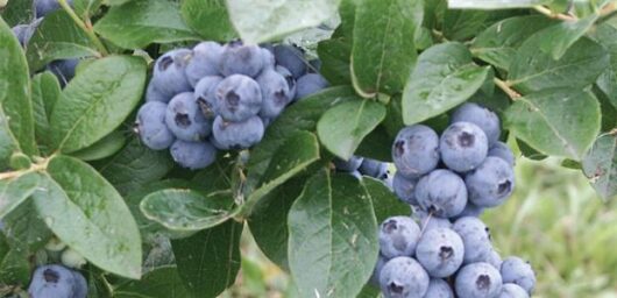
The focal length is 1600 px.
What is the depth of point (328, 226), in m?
0.515
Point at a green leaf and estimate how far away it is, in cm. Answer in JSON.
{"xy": [90, 217], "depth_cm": 49.9}
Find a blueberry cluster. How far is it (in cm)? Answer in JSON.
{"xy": [220, 97], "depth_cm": 49.4}
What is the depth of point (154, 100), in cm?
51.7
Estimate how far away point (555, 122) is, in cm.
50.0
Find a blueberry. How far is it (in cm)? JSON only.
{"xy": [416, 150], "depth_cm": 49.6}
